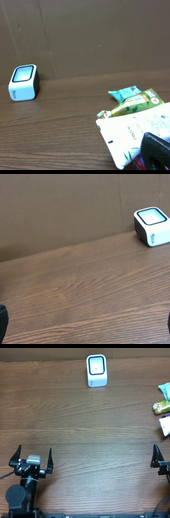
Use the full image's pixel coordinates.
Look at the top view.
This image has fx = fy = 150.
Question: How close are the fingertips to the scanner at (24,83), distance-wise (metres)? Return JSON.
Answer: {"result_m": 0.438}

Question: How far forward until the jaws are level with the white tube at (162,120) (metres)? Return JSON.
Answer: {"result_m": 0.121}

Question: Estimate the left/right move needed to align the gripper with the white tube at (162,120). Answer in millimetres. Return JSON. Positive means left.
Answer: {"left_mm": -148}

